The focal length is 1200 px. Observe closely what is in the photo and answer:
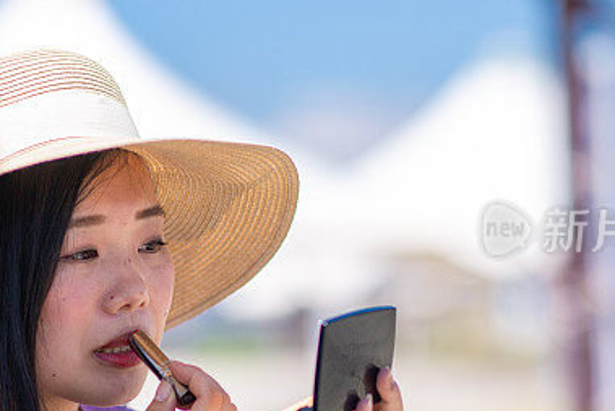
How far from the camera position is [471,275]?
35.7ft

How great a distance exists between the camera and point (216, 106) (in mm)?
8532

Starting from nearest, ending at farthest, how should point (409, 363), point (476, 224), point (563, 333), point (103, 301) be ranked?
1. point (103, 301)
2. point (563, 333)
3. point (476, 224)
4. point (409, 363)

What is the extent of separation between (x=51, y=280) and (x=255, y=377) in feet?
30.7

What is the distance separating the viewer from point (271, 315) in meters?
11.8

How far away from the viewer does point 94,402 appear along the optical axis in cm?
136

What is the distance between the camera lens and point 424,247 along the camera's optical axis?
26.8 ft

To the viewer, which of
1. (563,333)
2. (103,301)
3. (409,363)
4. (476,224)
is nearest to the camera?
(103,301)

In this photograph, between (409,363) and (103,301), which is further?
(409,363)

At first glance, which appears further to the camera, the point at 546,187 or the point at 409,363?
the point at 409,363

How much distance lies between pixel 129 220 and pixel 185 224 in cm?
38

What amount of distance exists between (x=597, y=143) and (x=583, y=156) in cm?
12

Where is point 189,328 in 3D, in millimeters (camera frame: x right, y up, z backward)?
(-1007, -1050, -10173)

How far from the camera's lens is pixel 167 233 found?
1.78m

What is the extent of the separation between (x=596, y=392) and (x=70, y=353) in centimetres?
468

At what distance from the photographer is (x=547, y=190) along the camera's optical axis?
7732 mm

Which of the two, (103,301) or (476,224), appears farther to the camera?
(476,224)

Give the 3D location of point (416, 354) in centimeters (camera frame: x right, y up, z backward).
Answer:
(101, -140, -1139)

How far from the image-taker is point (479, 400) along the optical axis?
952 centimetres

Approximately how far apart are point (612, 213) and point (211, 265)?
13.8ft

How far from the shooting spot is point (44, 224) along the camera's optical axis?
134 centimetres

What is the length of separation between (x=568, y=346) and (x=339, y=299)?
243cm

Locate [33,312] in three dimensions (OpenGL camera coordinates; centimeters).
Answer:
(-31, -12, -133)
